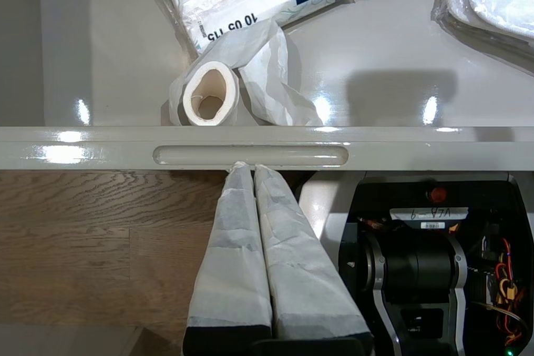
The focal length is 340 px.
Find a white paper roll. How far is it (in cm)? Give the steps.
Location: (212, 90)
Opposite edges: (184, 93), (238, 93)
Span in pixels = 238 - 184 = 54 px
Actual span ≈ 5.2 cm
Distance from the camera = focal length · actual span / span in pixels = 340 · 5.2 / 54 = 32.7 cm
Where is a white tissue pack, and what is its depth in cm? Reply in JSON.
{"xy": [210, 17], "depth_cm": 37.7}
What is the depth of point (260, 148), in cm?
21.8
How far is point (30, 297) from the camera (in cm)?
85.2
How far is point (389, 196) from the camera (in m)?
0.58
